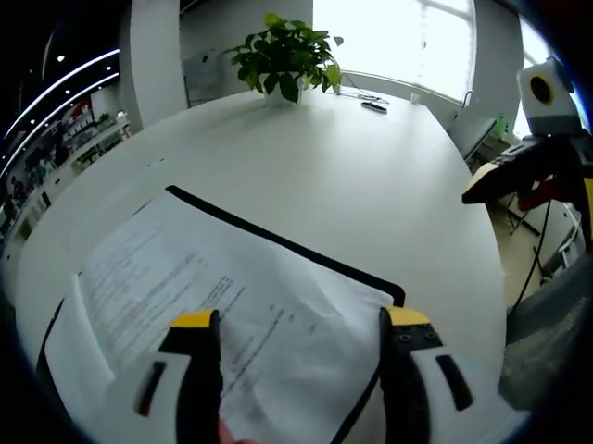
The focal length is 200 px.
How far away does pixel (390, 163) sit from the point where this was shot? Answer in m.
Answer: I'd say 0.29 metres.
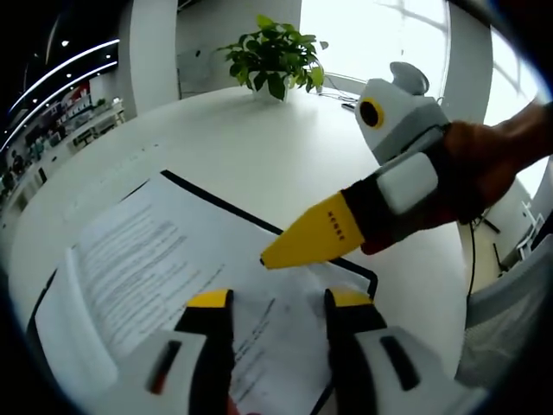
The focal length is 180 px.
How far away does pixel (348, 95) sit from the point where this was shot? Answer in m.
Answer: I'd say 1.08 metres.
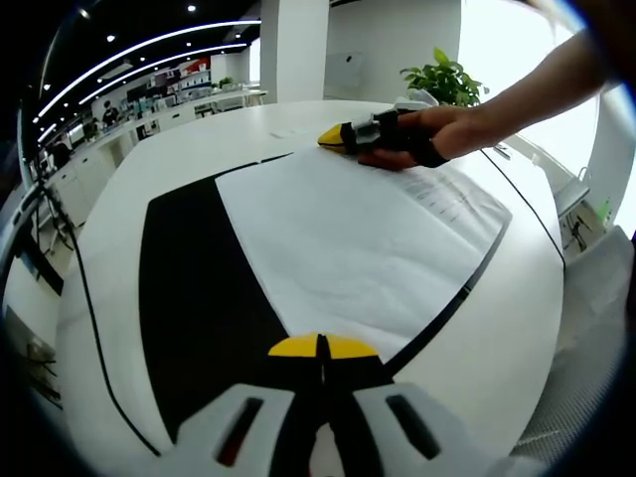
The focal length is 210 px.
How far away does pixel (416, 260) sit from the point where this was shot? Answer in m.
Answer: I'd say 0.16 metres.
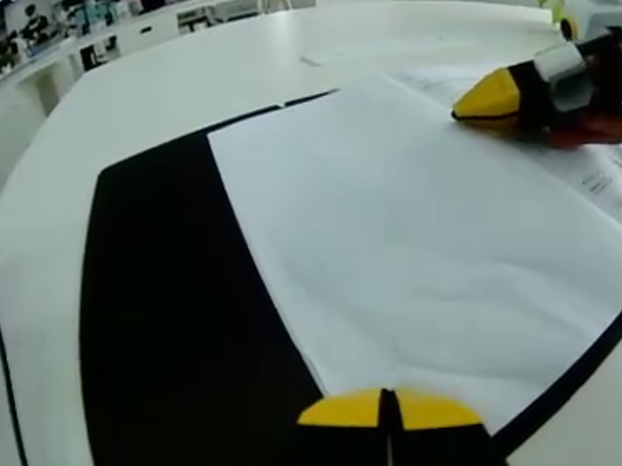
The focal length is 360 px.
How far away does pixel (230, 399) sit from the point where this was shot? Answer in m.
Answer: I'd say 0.13 metres.
